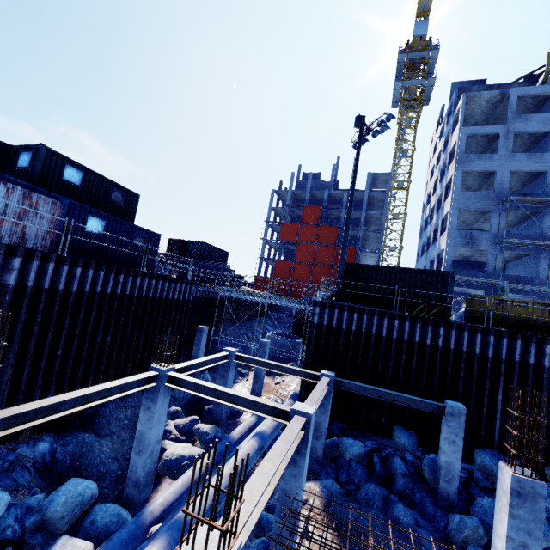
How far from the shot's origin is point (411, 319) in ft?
45.0

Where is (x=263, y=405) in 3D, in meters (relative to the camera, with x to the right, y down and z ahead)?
(-0.34, 3.86, 8.15)

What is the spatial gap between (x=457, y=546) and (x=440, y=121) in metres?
48.9

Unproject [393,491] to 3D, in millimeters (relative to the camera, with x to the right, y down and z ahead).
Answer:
(4693, 8618, 10922)

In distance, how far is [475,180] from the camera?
30.5 metres

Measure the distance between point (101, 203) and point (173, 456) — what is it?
14.3m

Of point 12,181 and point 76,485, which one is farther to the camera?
point 12,181

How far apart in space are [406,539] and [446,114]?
45.3 metres

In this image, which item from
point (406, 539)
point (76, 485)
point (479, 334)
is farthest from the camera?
point (479, 334)

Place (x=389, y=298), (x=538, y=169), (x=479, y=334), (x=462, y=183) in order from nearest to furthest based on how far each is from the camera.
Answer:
(x=479, y=334), (x=389, y=298), (x=538, y=169), (x=462, y=183)

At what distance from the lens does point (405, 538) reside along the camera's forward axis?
9031 mm

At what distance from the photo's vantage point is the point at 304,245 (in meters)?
55.4

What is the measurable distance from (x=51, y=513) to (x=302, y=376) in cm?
916

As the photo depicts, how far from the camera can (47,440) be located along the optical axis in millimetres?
9883

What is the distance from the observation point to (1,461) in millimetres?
8617

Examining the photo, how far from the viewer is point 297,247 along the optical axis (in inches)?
2196

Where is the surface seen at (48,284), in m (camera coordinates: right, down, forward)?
(-8.05, 0.32, 9.77)

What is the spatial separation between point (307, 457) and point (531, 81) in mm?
45218

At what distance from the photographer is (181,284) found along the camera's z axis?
16.7 m

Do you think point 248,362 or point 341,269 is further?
point 341,269

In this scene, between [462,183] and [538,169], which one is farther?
[462,183]

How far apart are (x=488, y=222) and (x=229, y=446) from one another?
35241 millimetres

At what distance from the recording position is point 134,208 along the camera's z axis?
1869 cm
